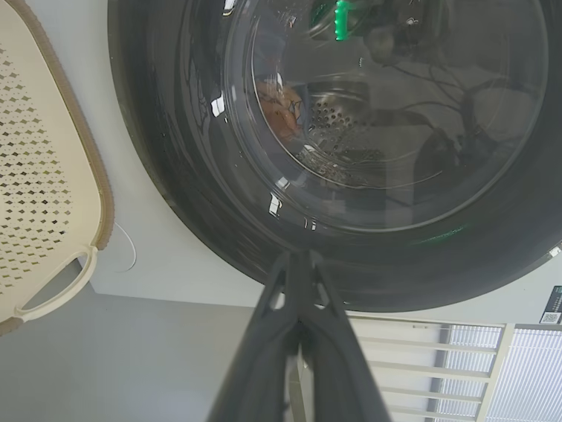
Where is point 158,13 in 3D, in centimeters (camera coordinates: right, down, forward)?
(-10.3, -16.7, 30.7)

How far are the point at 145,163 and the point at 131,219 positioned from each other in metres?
0.13

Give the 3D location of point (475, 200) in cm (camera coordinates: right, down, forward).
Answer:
(19.4, -1.0, 35.0)

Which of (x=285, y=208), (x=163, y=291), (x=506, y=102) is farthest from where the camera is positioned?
(x=163, y=291)

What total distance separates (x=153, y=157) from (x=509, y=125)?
1.124ft

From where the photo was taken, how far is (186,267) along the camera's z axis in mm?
514

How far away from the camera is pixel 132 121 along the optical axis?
1.197 feet

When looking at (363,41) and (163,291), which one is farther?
(163,291)

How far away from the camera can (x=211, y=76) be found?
0.35 meters

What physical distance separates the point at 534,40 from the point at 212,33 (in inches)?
10.82

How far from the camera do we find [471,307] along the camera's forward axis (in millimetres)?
448

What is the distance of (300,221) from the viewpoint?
40.6cm

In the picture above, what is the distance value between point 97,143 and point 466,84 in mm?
401

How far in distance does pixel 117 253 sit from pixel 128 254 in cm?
1.6

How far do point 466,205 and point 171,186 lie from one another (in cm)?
30.2

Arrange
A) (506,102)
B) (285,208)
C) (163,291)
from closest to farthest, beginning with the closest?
(506,102)
(285,208)
(163,291)

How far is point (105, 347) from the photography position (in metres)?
0.66

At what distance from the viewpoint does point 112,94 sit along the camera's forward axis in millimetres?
394

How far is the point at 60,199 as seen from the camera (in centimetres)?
45.5

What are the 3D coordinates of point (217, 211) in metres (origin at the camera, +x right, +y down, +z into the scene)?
(-0.067, 0.001, 0.397)

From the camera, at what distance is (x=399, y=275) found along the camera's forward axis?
394mm

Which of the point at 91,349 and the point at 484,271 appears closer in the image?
the point at 484,271
